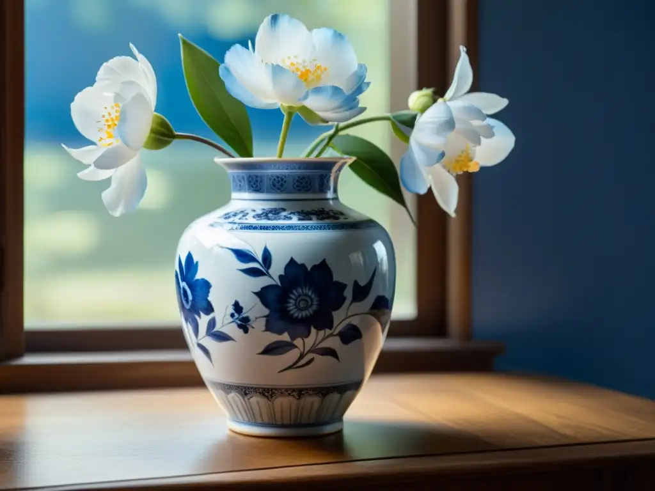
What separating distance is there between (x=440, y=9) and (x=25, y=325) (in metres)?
0.87

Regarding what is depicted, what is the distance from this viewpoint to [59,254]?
4.83 feet

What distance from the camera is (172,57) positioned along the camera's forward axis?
1.50 meters

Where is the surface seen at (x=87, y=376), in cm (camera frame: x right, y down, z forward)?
(-36, 20, 140)

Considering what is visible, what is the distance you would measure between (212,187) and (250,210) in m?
0.49

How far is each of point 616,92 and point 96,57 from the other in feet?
2.94

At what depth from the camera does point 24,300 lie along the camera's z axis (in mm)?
1426

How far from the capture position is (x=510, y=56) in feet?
5.16

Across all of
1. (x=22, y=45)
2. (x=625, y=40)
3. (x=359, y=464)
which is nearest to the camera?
(x=359, y=464)

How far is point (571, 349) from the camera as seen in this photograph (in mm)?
1639

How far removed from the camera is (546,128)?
1.60m

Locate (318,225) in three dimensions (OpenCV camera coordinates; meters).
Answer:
(-0.01, -0.02, 1.03)

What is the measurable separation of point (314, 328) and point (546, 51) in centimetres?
82

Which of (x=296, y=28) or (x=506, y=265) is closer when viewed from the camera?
(x=296, y=28)

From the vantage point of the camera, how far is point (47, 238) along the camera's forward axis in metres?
1.47

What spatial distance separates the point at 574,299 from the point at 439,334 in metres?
0.25

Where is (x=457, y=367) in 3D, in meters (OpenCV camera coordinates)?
(0.22, 0.20, 1.54)

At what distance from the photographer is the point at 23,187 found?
1.39 meters

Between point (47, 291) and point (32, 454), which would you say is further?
point (47, 291)

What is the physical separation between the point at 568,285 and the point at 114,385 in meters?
0.79

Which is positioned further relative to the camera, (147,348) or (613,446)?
(147,348)

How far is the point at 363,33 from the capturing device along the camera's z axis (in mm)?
1585

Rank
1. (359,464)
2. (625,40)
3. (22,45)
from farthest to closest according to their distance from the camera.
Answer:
(625,40)
(22,45)
(359,464)
